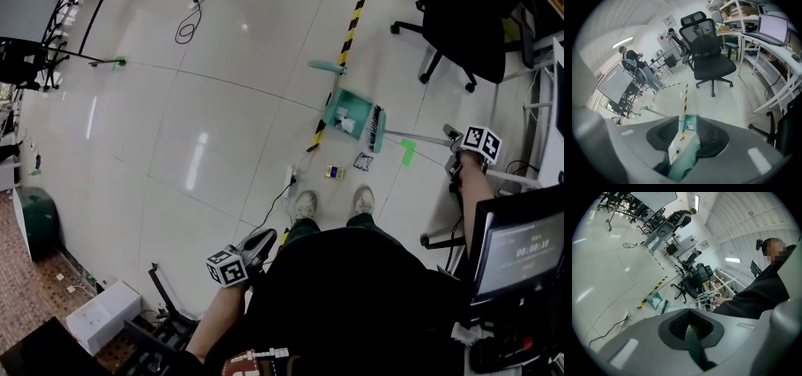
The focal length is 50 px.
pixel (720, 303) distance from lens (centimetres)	47
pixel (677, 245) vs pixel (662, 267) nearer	pixel (662, 267)
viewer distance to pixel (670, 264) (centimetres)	204
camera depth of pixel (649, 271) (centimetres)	100
